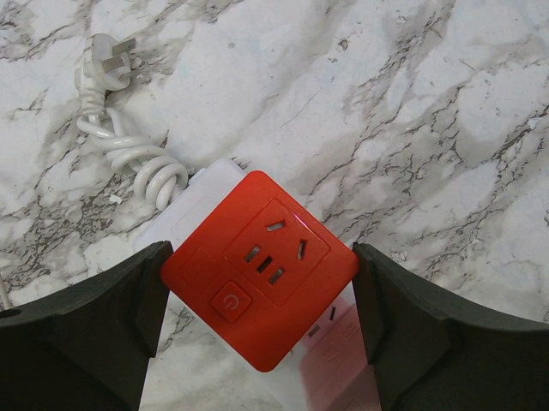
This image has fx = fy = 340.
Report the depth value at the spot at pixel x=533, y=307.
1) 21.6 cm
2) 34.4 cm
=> 1
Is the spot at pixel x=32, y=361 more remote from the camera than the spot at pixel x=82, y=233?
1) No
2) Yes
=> 1
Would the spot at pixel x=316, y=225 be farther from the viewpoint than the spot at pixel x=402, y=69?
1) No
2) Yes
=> 1
